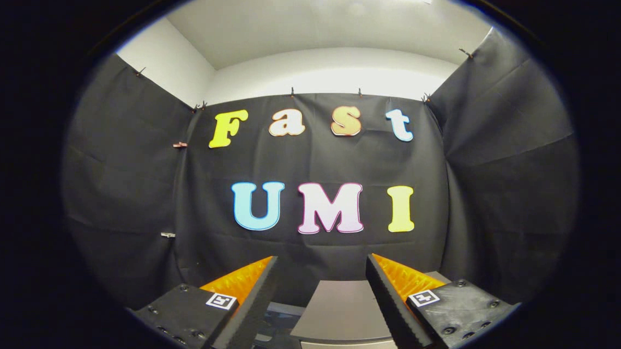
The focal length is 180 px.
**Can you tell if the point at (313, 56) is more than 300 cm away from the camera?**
Nope

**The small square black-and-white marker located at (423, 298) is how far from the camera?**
It's 5.5 cm away.

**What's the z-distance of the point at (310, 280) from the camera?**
About 80.3 cm.

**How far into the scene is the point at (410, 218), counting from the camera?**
About 86.8 cm.

